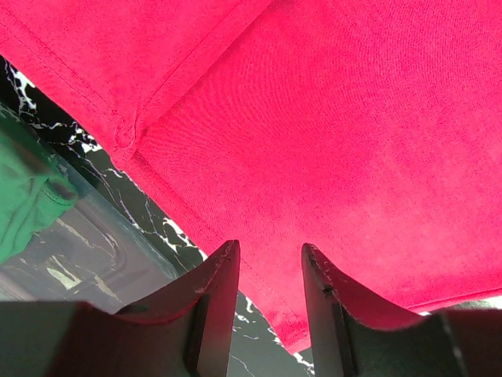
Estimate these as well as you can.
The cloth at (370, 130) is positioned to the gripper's right.
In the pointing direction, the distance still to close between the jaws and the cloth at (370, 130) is 1.6in.
